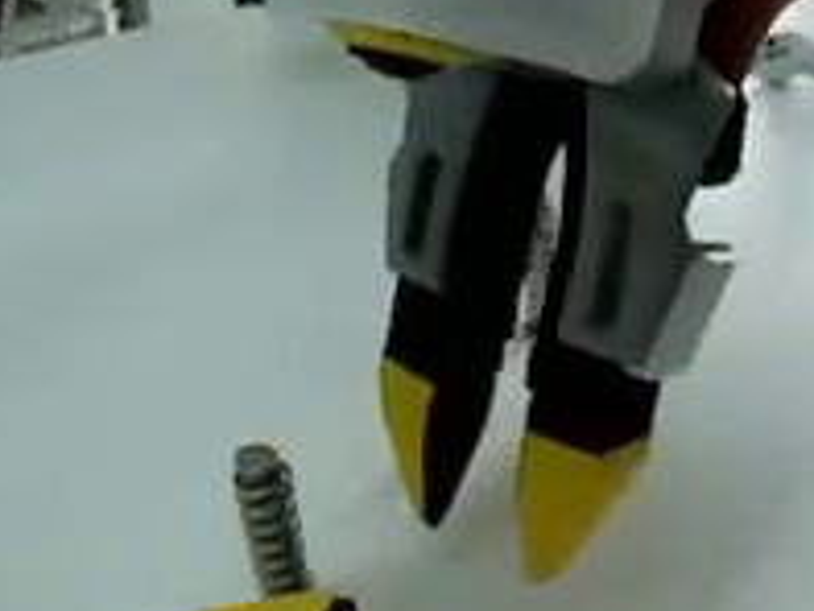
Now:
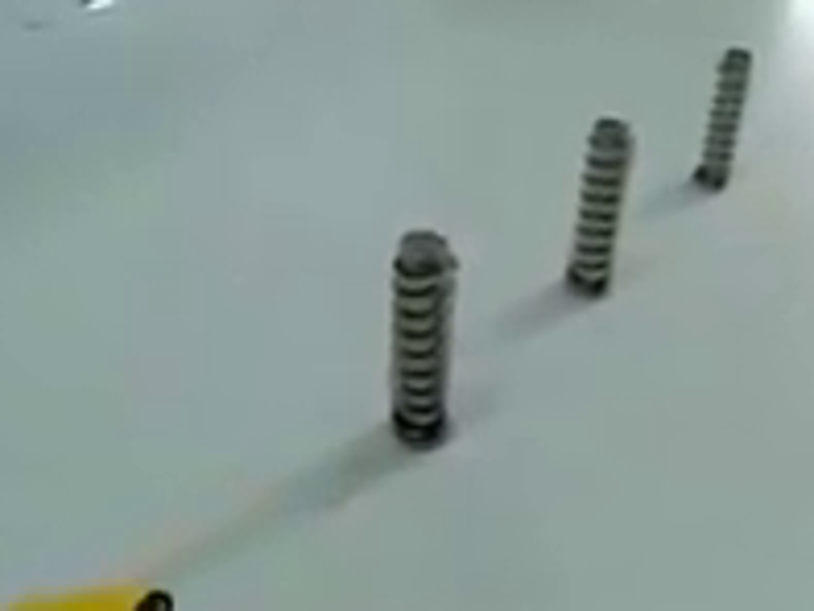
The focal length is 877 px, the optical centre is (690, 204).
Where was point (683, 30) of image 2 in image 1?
hidden
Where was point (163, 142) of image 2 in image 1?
[27, 366]
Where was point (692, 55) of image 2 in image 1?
hidden
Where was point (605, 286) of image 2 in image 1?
hidden
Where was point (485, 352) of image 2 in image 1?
[356, 530]
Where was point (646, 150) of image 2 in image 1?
hidden
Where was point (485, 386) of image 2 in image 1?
[361, 562]
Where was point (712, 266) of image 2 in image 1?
hidden
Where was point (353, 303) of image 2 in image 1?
[226, 501]
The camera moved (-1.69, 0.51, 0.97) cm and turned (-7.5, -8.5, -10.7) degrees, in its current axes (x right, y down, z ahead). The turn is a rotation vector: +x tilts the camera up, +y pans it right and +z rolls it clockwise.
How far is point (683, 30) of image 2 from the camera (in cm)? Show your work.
In image 1: hidden, so can't triangulate
Depth ≈ 55.7 cm
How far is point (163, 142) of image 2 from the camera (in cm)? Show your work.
In image 1: (27, 366)
Lens distortion: too large to triangulate
Depth ≈ 32.3 cm
